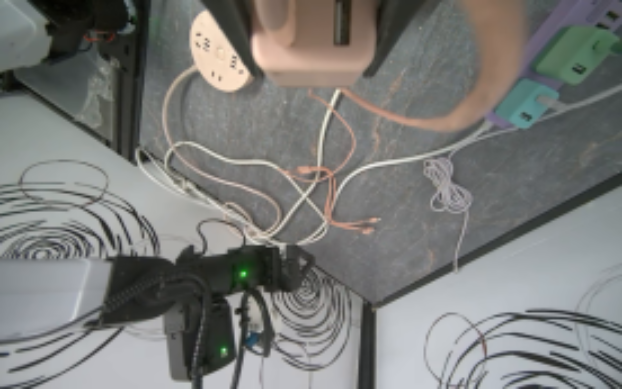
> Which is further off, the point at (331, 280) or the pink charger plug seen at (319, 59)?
The point at (331, 280) is the farther one.
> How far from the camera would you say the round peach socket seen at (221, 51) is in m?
Close to 0.327 meters.
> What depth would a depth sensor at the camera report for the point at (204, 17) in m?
The camera is 0.308 meters from the point at (204, 17).
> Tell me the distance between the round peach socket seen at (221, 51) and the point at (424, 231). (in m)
Roughly 0.469 meters in a straight line.
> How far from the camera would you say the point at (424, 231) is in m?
I'd estimate 0.439 meters.
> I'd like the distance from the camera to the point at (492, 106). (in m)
The point at (492, 106) sits about 0.283 meters away.
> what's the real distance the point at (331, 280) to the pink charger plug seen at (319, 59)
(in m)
About 0.657 meters apart.
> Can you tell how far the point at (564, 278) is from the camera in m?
Approximately 0.336 meters.
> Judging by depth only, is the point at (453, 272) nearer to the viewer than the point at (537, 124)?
no
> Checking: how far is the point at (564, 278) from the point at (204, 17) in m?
Roughly 0.650 meters in a straight line.
